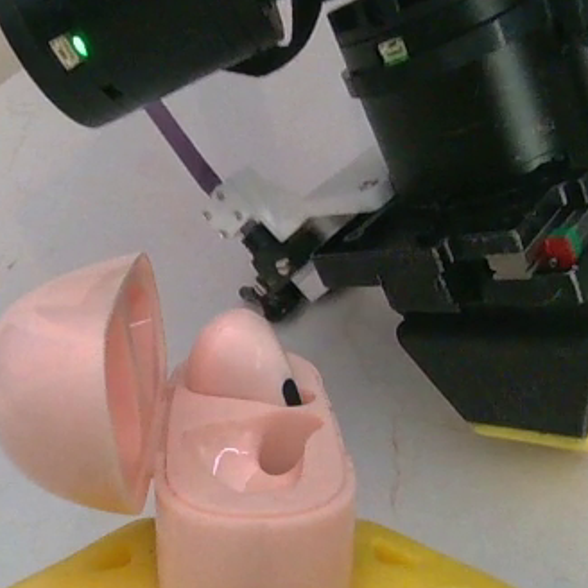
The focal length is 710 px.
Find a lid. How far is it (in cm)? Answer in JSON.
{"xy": [76, 355], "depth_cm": 6.7}
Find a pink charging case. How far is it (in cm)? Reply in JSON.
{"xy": [235, 440], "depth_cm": 7.9}
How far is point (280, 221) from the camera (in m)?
0.235
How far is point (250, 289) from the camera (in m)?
0.321
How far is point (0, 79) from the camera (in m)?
0.684
